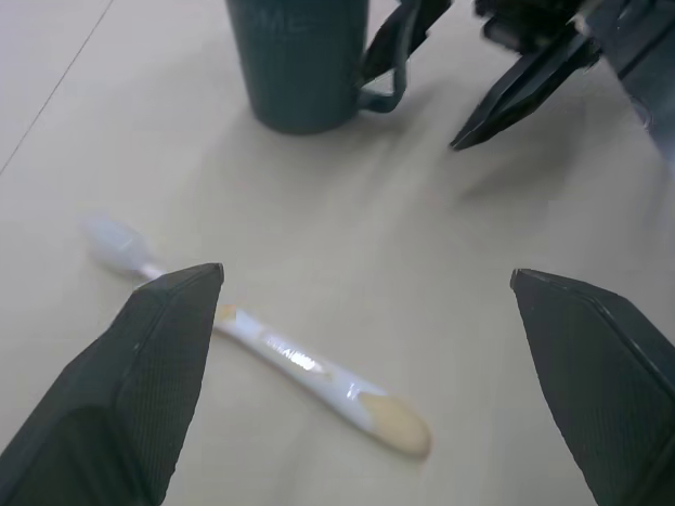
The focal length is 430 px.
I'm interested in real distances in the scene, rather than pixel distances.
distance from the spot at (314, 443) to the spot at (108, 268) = 5.3in.
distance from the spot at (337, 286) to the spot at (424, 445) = 3.2in.
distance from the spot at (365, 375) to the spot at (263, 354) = 1.8in.
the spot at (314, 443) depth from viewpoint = 6.6in.
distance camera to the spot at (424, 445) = 6.5in.
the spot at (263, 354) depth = 7.3in.
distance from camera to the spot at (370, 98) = 10.5in.
